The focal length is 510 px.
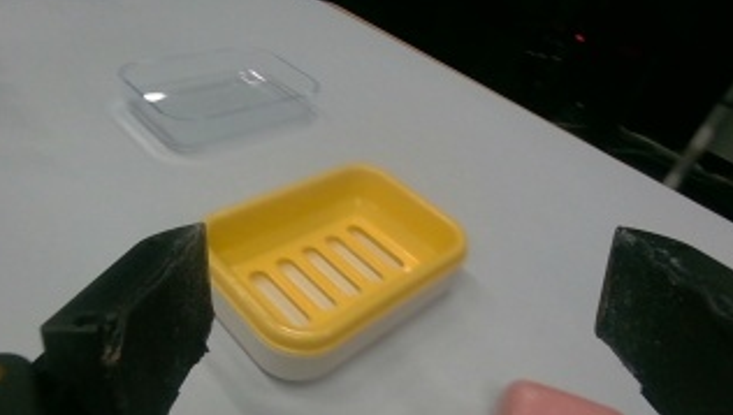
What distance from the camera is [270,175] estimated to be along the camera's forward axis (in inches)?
13.48

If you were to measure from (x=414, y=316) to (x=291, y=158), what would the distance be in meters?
0.157

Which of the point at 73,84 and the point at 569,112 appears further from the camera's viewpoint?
the point at 569,112

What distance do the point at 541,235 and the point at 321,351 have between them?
0.204m

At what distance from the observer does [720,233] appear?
15.52 inches

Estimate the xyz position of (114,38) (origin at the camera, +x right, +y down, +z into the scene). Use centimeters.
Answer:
(-23.4, -15.7, 46.8)

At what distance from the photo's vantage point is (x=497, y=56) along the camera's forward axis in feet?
5.582

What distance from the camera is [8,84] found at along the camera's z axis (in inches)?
14.56

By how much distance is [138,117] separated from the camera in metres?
0.369

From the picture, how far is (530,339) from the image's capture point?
26.9 cm

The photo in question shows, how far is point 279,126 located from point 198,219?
128 mm

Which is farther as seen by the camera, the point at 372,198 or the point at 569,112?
the point at 569,112

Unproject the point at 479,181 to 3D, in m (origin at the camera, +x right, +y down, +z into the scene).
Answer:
(0.085, -0.019, 0.386)

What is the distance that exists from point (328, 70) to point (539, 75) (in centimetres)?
142.8

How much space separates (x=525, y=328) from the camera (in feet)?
0.903

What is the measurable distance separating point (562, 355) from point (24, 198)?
0.309 m

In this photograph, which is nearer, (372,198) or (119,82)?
(372,198)

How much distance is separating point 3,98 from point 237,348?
0.905 feet

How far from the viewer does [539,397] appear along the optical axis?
20.4 centimetres

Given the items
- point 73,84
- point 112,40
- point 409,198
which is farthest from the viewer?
point 112,40

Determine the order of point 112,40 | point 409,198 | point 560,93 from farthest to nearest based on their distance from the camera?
point 560,93
point 112,40
point 409,198

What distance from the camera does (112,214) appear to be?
28.3 centimetres

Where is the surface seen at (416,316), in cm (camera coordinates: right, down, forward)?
(2.6, 5.8, 26.6)
